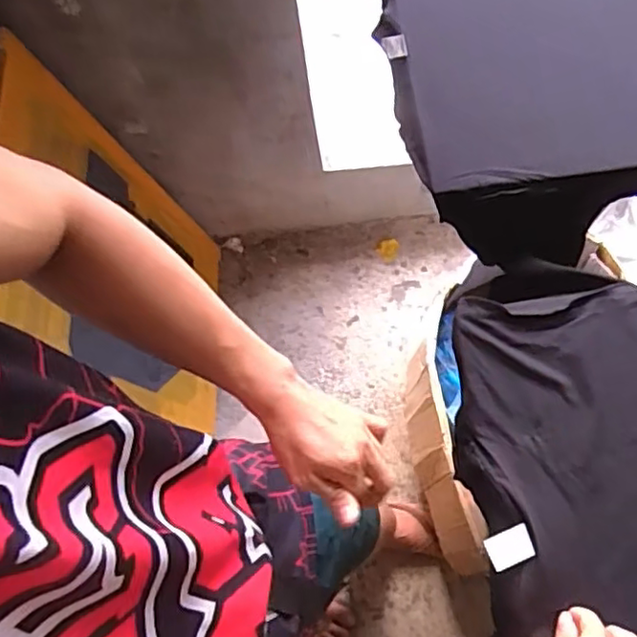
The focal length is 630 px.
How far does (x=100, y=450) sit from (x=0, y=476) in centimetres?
7.2

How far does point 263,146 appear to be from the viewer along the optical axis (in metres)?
1.312

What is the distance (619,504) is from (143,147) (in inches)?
42.60

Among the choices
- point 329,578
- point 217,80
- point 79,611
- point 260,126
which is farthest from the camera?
point 260,126

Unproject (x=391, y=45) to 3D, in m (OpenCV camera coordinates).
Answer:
(0.090, -0.327, 0.741)

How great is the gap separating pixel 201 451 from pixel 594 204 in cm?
51.7

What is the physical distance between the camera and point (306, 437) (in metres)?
0.529

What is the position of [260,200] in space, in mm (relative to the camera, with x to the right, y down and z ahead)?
(-126, -276, 1492)

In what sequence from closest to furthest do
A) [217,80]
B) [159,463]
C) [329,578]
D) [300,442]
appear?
[159,463] → [300,442] → [329,578] → [217,80]

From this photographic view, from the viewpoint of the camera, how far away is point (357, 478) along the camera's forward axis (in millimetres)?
532

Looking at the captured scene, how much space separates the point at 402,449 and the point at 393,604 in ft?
1.058

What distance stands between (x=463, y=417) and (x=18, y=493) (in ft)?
1.316

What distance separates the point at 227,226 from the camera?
1571 millimetres

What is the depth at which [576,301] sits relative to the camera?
59.4 centimetres

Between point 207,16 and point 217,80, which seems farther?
point 217,80

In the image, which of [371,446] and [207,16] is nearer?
[371,446]

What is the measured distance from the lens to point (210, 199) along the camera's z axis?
1468mm

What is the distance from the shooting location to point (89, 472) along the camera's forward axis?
33.3cm

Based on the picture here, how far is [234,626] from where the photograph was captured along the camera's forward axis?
1.453 ft

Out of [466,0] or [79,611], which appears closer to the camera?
[79,611]

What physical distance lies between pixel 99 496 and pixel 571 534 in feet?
1.267

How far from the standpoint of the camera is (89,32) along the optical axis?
1.030 m

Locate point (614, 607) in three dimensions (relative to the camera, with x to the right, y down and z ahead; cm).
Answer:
(24.3, 23.6, 49.5)
